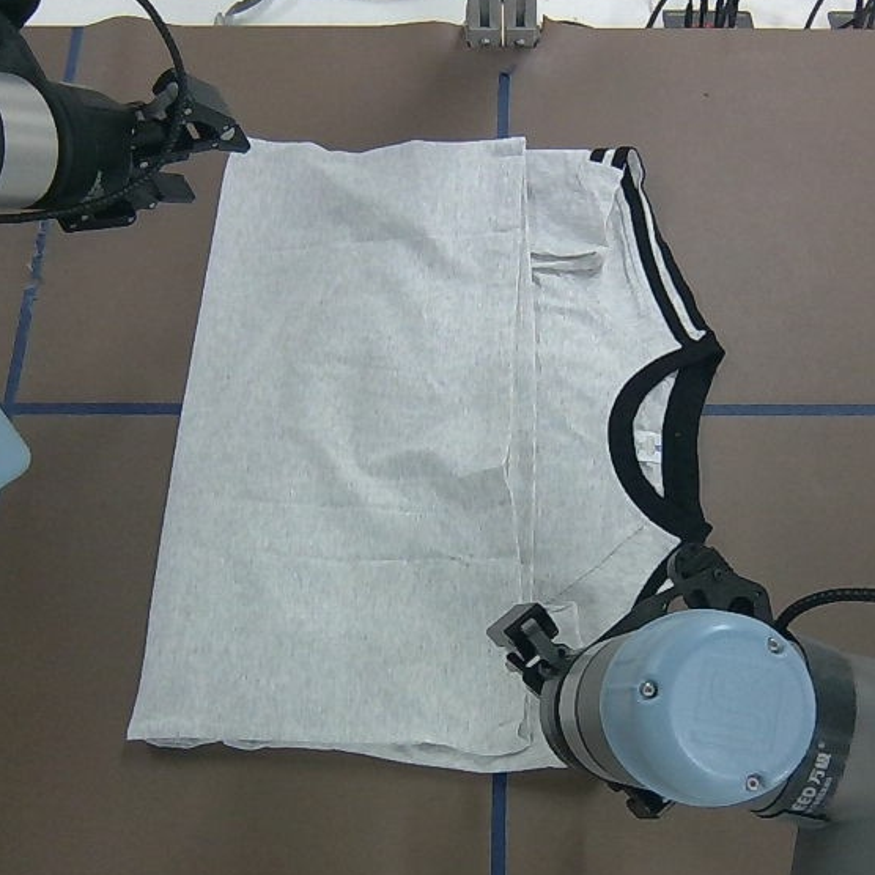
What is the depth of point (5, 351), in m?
0.908
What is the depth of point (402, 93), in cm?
101.6
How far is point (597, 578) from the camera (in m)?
0.843
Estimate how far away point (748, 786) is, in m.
0.418
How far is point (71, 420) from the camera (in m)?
0.892
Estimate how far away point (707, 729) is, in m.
0.418
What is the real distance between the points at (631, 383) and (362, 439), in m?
0.223
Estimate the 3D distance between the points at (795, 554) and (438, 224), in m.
0.409
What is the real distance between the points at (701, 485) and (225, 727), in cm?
40.3
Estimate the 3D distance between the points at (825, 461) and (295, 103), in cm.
58.1
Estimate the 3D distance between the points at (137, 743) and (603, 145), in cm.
63.0
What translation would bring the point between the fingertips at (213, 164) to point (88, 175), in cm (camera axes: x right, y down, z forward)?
-3.1, 5.8, -15.1
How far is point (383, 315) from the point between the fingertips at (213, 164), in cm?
18.3
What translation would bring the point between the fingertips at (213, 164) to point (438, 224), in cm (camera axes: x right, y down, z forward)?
15.4, 0.5, 13.4
